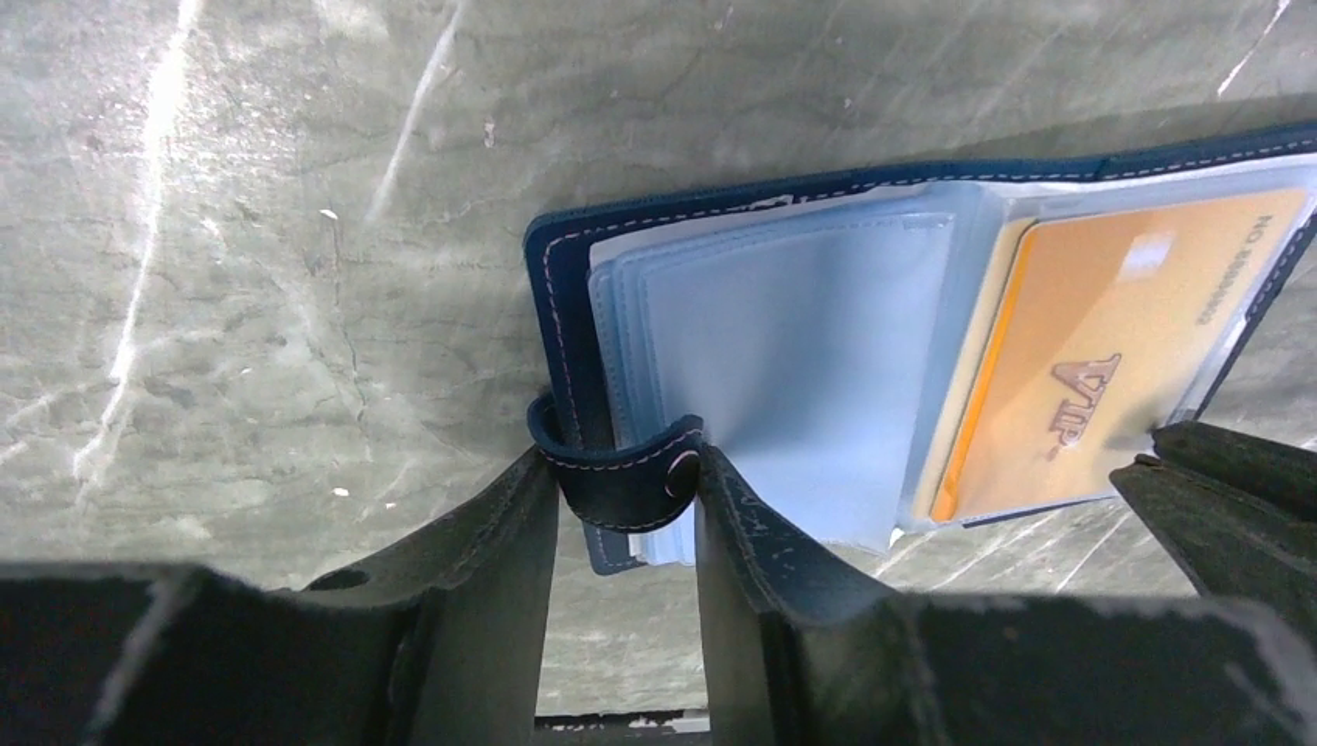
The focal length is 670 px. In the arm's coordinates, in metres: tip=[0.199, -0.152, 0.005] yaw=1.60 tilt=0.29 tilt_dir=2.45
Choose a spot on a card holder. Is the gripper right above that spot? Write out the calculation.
Card holder: pixel (632, 488)
Going straight down, the gripper lands at: (629, 455)
Gap right in the picture ≈ -0.002 m
Gap up in the picture ≈ 0.011 m, ignoring height (the point only appears below the landing spot because of the viewpoint)
Picture right, in the arm's axes = (cos(yaw), sin(yaw)) = (cos(1.60), sin(1.60)) = (-0.029, 1.000)
Picture up, in the arm's axes = (-sin(yaw), cos(yaw)) = (-1.000, -0.029)
Move = gap right * picture right + gap up * picture up = -0.002 * (-0.029, 1.000) + 0.011 * (-1.000, -0.029) = (-0.011, -0.002) m
Target = tip + move = (0.199, -0.152) + (-0.011, -0.002) = (0.188, -0.154) m
Distance to move = sqrt((-0.011)^2 + (-0.002)^2) = 0.011 m
Lined up (within 0.02 m)? 0.011 < 0.02, so yes
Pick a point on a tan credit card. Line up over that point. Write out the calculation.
Tan credit card: pixel (1131, 280)
Going straight down, the gripper lands at: (629, 455)
Gap right in the picture ≈ 0.101 m
Gap up in the picture ≈ 0.040 m
Picture right, in the arm's axes = (cos(yaw), sin(yaw)) = (cos(1.60), sin(1.60)) = (-0.029, 1.000)
Picture up, in the arm's axes = (-sin(yaw), cos(yaw)) = (-1.000, -0.029)
Move = gap right * picture right + gap up * picture up = 0.101 * (-0.029, 1.000) + 0.040 * (-1.000, -0.029) = (-0.043, 0.100) m
Target = tip + move = (0.199, -0.152) + (-0.043, 0.100) = (0.156, -0.052) m
Distance to move = sqrt((-0.043)^2 + 0.100^2) = 0.109 m
Lined up before the move (within 0.02 m)? 0.109 >= 0.02, so no
